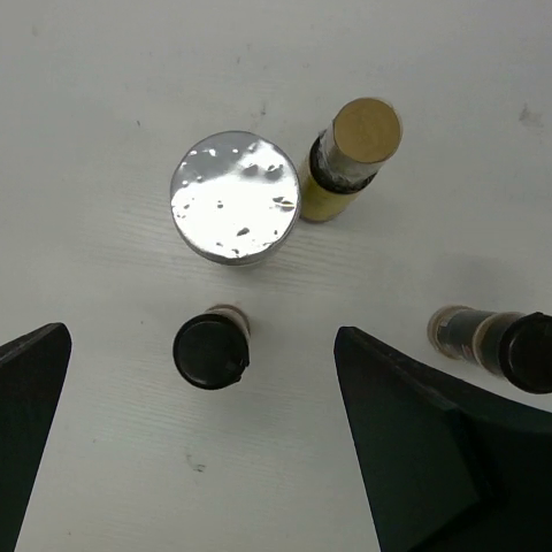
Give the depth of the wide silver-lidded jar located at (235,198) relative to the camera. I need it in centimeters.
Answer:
about 18.8 centimeters
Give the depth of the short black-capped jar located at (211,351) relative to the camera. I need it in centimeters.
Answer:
about 23.4 centimeters
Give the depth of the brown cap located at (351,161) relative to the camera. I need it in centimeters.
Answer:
about 18.9 centimeters
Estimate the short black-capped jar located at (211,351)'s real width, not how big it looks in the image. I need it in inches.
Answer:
about 1.6 inches
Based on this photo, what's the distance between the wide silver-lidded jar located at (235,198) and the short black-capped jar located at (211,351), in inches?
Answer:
about 3.4 inches
